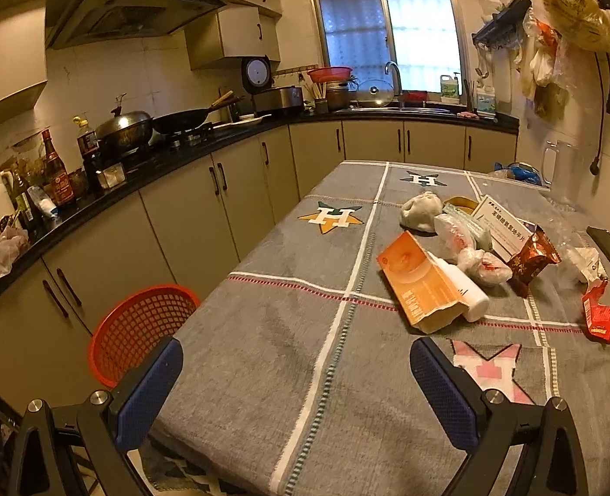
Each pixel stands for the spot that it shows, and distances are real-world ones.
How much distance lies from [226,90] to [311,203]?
1810mm

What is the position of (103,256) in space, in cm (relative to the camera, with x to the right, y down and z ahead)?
(-60.6, 1.8, 64.4)

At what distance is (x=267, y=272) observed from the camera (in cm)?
30.9

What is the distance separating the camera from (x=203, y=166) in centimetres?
101.7

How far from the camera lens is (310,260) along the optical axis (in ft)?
1.07

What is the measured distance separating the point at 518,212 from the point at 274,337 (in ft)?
1.60

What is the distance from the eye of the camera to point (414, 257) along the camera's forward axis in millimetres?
249

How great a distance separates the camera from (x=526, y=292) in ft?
0.73

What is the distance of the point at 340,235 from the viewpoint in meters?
0.37

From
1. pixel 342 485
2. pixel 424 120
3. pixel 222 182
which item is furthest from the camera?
pixel 424 120

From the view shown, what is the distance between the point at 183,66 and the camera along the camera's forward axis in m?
1.33

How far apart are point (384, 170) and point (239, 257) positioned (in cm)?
92.7

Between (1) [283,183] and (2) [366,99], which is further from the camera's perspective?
(2) [366,99]

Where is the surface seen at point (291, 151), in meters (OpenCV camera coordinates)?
(-0.090, -0.644, 1.702)

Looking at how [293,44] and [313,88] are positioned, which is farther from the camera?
[293,44]

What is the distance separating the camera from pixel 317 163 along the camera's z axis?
170.4 centimetres

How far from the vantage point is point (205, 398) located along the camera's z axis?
177mm

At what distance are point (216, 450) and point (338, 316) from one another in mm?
159

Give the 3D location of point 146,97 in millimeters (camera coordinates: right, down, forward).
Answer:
(-885, -864, 1146)

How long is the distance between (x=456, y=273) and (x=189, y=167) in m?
0.99

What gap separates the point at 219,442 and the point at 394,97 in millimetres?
2190

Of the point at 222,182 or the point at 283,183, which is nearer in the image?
the point at 222,182

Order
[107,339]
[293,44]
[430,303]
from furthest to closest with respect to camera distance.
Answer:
1. [293,44]
2. [107,339]
3. [430,303]
